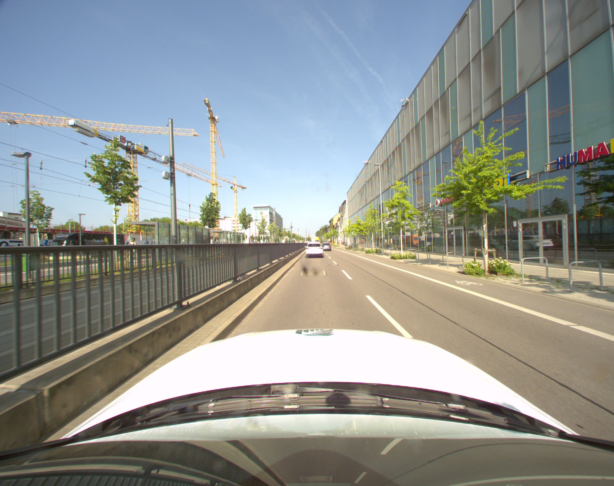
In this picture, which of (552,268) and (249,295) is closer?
(249,295)

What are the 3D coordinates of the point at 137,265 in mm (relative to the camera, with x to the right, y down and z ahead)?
(-2138, 288, 2827)

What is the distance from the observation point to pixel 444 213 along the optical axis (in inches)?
787

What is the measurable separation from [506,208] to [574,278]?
6658 mm

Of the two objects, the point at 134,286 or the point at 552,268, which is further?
the point at 552,268

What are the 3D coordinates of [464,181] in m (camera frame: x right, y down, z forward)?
(7.04, -2.72, 10.52)

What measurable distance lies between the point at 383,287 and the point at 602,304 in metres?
4.93

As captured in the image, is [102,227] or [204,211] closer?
[204,211]

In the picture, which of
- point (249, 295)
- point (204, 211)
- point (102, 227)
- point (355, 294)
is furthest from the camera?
point (102, 227)

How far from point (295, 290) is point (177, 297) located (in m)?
4.15

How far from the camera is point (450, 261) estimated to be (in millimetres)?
15433

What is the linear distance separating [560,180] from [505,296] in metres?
5.80

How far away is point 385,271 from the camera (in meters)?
11.8

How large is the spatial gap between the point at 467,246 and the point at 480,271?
7.81 metres

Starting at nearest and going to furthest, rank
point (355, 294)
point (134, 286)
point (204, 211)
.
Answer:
point (134, 286) → point (355, 294) → point (204, 211)

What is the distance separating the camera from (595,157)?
898 cm

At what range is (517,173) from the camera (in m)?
12.4

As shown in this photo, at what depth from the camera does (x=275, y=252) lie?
40.3ft

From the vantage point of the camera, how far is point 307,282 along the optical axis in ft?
29.0

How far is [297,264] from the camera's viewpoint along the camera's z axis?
15544 mm

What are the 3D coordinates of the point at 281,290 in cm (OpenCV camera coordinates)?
(-95, 152, 733)

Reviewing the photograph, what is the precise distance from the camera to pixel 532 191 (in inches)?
334

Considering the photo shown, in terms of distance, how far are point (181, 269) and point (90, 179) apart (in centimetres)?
983
